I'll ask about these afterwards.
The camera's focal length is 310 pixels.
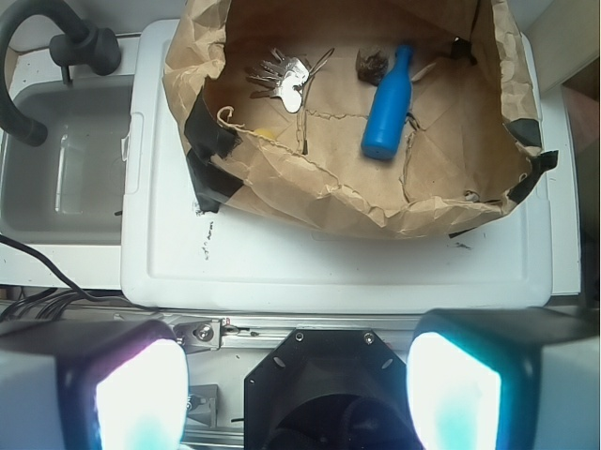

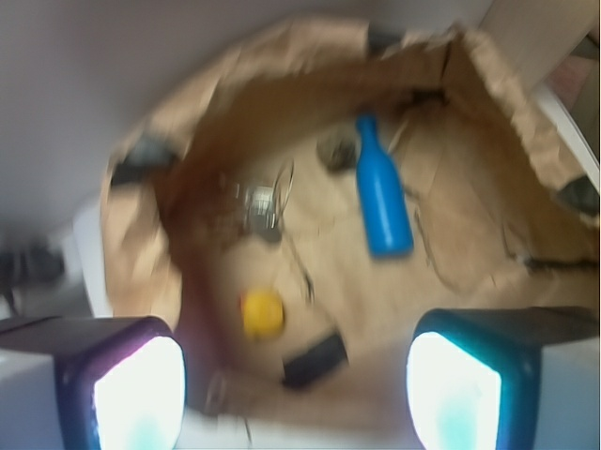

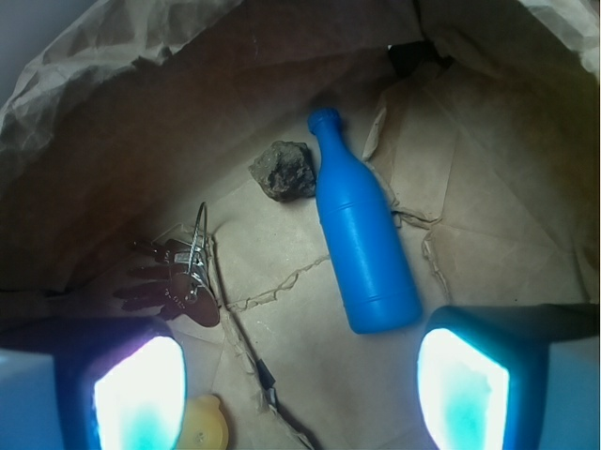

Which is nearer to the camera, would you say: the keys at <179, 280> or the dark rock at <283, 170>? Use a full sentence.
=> In the depth comparison of the keys at <179, 280> and the dark rock at <283, 170>, the closer one is the dark rock.
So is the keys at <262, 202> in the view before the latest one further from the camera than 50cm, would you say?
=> No.
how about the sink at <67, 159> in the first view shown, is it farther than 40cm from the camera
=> No.
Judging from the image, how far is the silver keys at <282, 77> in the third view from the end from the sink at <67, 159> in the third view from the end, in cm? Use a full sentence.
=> The vector from the silver keys at <282, 77> in the third view from the end to the sink at <67, 159> in the third view from the end has a length of 23.1cm.
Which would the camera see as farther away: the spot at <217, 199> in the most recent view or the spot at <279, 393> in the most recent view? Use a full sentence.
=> Of the spot at <217, 199> in the most recent view and the spot at <279, 393> in the most recent view, the more distant from the viewpoint is the spot at <217, 199> in the most recent view.
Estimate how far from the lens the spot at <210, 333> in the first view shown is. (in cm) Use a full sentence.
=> The spot at <210, 333> in the first view shown is at a depth of 27.4cm.
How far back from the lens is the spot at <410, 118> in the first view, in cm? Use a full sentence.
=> The scene depth at the spot at <410, 118> in the first view is 28.6cm.
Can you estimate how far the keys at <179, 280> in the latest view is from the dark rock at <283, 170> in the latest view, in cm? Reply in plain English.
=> Straight-line distance, the dark rock at <283, 170> in the latest view to the keys at <179, 280> in the latest view: 8.5cm.
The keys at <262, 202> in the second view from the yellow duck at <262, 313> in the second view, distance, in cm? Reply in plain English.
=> Straight-line distance, the keys at <262, 202> in the second view to the yellow duck at <262, 313> in the second view: 8.8cm.
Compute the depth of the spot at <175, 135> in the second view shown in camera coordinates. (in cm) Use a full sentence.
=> The distance between the lens and the spot at <175, 135> in the second view shown is 15.7cm.
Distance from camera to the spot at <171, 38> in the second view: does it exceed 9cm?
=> Yes.
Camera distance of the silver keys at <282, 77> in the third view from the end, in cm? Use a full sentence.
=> Looking through the camera, the silver keys at <282, 77> in the third view from the end is about 29.4cm away.
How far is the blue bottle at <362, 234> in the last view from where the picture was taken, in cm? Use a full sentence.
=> From the lens, the blue bottle at <362, 234> in the last view is about 13.3cm away.
